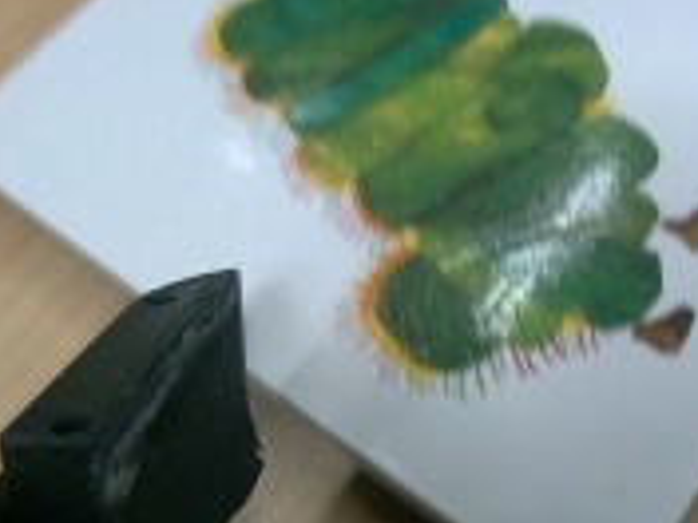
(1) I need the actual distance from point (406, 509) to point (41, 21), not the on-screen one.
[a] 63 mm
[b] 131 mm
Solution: [b]
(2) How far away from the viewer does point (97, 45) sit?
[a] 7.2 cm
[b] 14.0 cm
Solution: [b]
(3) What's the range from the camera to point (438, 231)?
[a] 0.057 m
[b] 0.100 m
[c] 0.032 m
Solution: [b]
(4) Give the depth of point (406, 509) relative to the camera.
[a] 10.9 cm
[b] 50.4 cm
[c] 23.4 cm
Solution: [a]
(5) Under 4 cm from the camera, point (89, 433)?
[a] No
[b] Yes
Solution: [a]
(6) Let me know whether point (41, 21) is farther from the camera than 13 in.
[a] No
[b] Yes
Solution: [a]
